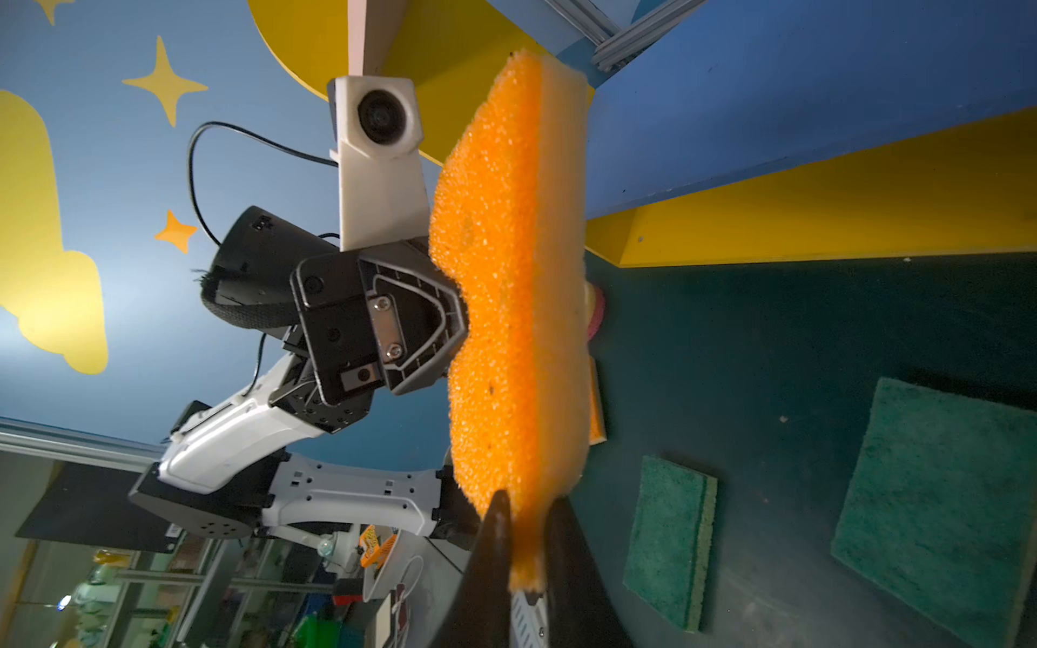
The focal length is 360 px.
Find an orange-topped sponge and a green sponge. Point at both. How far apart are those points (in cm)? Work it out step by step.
Orange-topped sponge: at (505, 233), depth ≈ 9.2 cm
Green sponge: at (671, 536), depth ≈ 32.7 cm
Gap in the image plane ≈ 25.8 cm
Depth gap = 32.7 − 9.2 = 23.5 cm
Distance = √(gap in the image plane² + depth gap²) = √(25.8² + 23.5²) = 34.9 cm
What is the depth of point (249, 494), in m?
0.394
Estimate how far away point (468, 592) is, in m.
0.062
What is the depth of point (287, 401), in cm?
29.3
